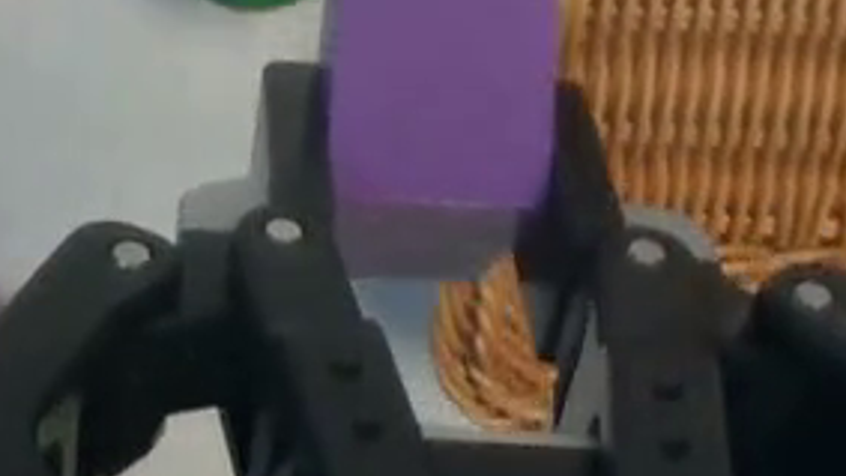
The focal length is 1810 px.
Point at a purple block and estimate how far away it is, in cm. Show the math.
Position in the image: (440, 25)
Endpoints: (330, 82), (554, 82)
Span in pixels = 554 − 330 = 224 px
Real span ≈ 2.6 cm
Distance = focal length × real span ÷ span in pixels = 1810 × 2.6 ÷ 224 = 21.0 cm
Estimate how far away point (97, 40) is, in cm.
44.9
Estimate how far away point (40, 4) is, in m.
0.44
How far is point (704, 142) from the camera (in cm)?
44.9
